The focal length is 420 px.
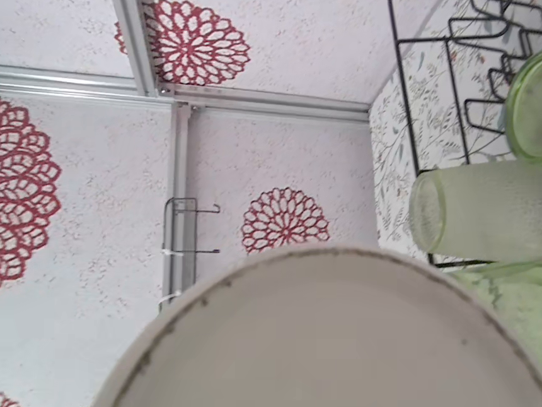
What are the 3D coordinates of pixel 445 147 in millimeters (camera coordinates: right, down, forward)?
(234, -69, 538)

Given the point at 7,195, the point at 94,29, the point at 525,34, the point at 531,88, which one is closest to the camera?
the point at 531,88

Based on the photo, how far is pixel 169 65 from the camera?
2.580 ft

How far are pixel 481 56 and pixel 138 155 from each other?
59.9cm

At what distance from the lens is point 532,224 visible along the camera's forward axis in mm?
275

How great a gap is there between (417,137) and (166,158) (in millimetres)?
458

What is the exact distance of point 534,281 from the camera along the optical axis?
22.1 cm

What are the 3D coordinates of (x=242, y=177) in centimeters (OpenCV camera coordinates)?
(-4.8, -4.5, 83.4)

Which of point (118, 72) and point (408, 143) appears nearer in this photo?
point (408, 143)

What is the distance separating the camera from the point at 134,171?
2.661 feet

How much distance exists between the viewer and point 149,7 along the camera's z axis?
0.659 m

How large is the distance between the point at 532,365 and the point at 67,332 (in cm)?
77.6

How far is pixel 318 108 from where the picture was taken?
2.847 feet

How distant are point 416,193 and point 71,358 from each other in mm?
628

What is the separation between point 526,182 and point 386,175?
45.2 centimetres

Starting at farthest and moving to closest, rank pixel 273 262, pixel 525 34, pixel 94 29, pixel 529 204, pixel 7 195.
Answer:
pixel 7 195
pixel 94 29
pixel 525 34
pixel 529 204
pixel 273 262

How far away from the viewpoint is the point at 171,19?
2.237ft

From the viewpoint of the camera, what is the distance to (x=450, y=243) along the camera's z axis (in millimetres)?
280

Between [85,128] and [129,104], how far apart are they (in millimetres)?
86

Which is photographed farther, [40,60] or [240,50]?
[40,60]

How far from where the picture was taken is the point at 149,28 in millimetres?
697

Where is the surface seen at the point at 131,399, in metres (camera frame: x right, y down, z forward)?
(-0.020, 0.027, 0.065)

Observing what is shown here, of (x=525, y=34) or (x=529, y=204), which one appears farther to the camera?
(x=525, y=34)
